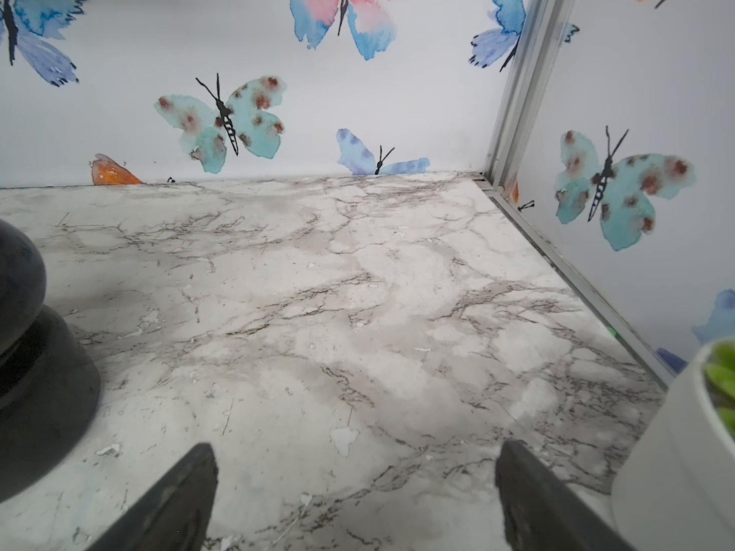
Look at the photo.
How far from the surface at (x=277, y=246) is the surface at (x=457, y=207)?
approximately 210 mm
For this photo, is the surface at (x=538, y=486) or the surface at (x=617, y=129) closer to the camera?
the surface at (x=538, y=486)
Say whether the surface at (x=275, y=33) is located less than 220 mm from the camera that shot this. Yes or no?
no
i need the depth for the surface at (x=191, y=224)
approximately 334 mm
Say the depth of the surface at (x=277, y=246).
approximately 317 mm
